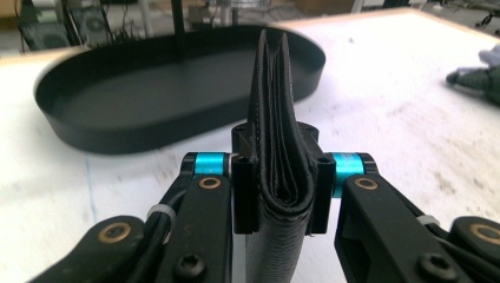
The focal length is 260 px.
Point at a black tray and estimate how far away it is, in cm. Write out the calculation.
Pixel: (135, 96)
Edge pixels: (45, 113), (324, 63)
Apparent size = √((324 - 45)² + (113 - 63)²) = 283 px
True size ≈ 28.4 cm
Distance from the camera = focal length · true size / apparent size = 260 · 28.4 / 283 = 26.1 cm
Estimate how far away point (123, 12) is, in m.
2.05
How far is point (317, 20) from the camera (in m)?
0.48
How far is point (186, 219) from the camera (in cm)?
6.1
